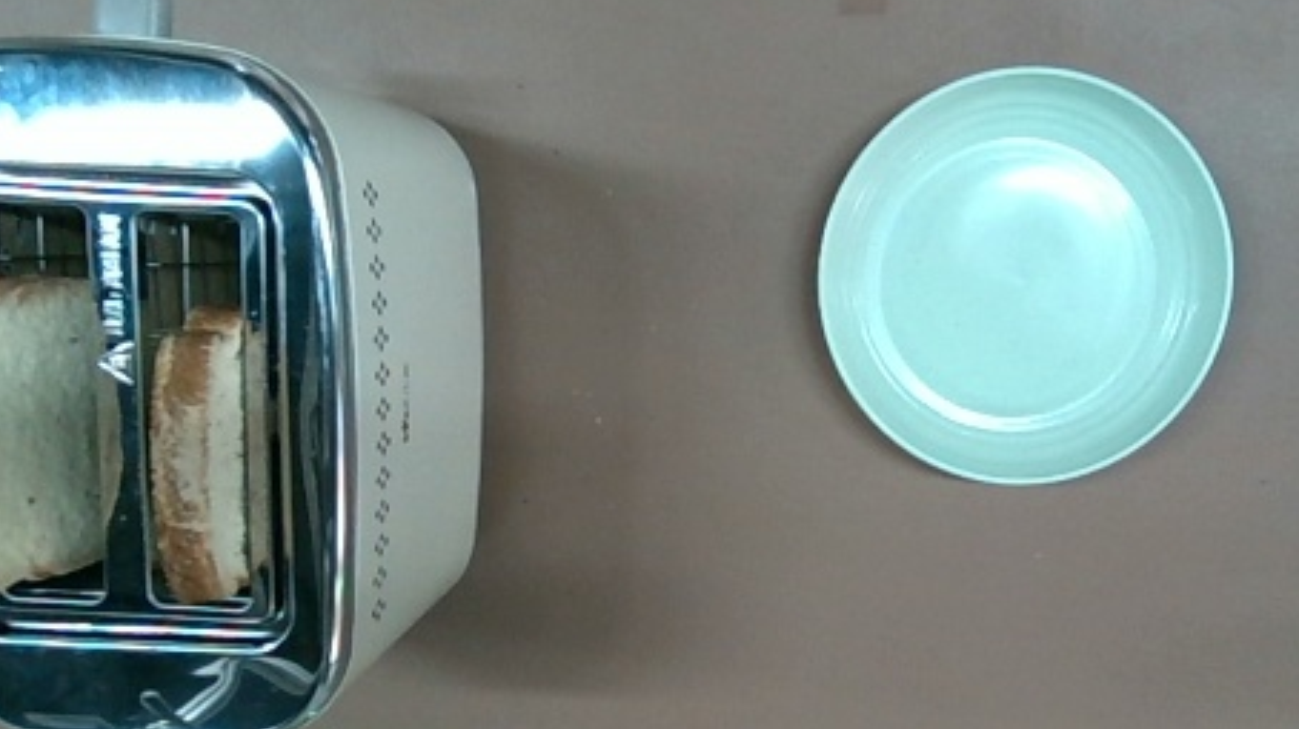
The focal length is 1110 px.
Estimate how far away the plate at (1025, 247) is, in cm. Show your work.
Real span: about 20.0 cm
Opposite edges: (819, 274), (1231, 274)
Span in pixels = 1231 - 819 = 412 px
Depth = focal length * real span / span in pixels = 1110 * 20.0 / 412 = 53.9 cm
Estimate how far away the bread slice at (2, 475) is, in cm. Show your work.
Real span: about 10.3 cm
Opposite edges: (2, 281), (2, 590)
Span in pixels = 590 - 281 = 309 px
Depth = focal length * real span / span in pixels = 1110 * 10.3 / 309 = 37.0 cm
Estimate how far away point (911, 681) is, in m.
0.587
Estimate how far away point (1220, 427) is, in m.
0.566
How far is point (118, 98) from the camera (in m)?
0.363
